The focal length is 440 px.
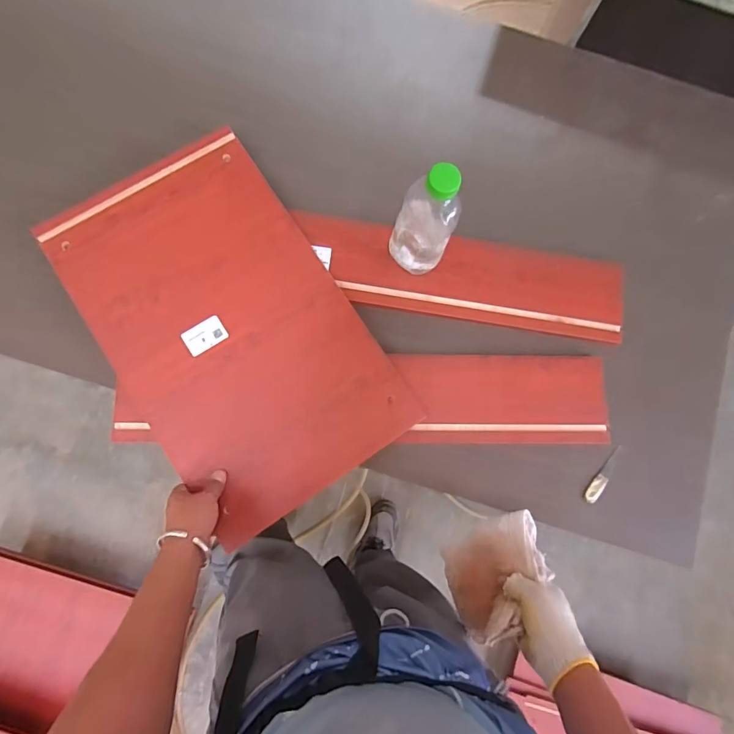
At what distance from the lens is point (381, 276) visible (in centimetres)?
70.4

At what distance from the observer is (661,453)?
2.341 feet

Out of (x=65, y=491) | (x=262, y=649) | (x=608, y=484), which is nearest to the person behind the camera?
(x=262, y=649)

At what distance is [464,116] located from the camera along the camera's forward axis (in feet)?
2.629

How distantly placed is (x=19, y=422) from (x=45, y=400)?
9.8 cm

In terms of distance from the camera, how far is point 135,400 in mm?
641

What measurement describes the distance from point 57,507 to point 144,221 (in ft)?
3.179

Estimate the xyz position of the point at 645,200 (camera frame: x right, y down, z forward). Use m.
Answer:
(0.485, -0.290, 0.761)

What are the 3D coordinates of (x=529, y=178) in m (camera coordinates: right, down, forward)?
(0.295, -0.343, 0.793)

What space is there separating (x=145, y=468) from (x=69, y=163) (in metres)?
0.961

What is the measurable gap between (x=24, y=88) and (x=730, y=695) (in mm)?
2616

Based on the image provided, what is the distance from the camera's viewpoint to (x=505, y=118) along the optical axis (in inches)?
30.81

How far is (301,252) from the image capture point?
2.245 ft

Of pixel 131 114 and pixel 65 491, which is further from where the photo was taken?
pixel 131 114

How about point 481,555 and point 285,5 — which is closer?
point 481,555

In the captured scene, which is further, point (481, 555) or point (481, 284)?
point (481, 284)

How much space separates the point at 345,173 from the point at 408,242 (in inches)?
6.79

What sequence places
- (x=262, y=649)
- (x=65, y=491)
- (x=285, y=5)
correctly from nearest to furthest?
1. (x=262, y=649)
2. (x=285, y=5)
3. (x=65, y=491)

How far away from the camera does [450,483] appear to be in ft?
2.149

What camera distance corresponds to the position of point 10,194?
122.3cm

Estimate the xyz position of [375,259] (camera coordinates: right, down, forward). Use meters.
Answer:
(0.013, -0.174, 0.707)

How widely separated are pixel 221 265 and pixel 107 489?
0.899 meters

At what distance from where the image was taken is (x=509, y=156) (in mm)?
790
